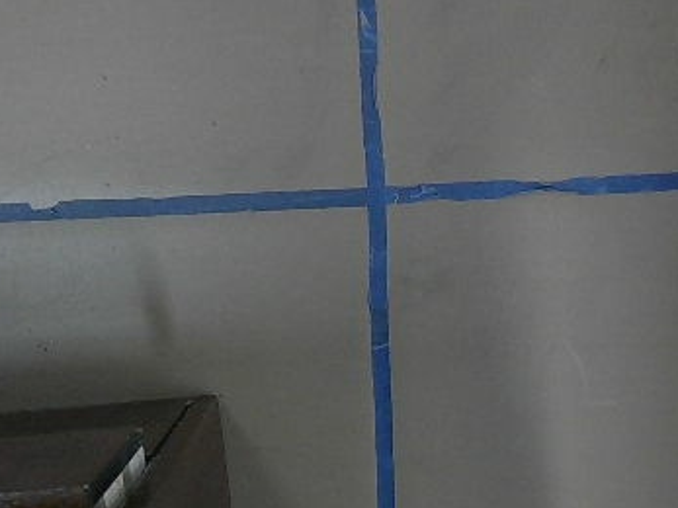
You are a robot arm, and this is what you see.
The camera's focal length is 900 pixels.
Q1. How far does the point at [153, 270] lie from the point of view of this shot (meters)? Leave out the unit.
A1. 0.508

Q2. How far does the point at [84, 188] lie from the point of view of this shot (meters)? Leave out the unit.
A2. 0.505

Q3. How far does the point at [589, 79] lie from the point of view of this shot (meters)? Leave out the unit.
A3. 0.493

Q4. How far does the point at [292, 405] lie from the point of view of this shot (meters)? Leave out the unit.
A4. 0.515

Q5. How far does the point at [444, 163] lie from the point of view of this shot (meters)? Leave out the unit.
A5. 0.499

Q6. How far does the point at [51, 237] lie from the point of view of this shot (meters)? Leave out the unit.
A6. 0.508

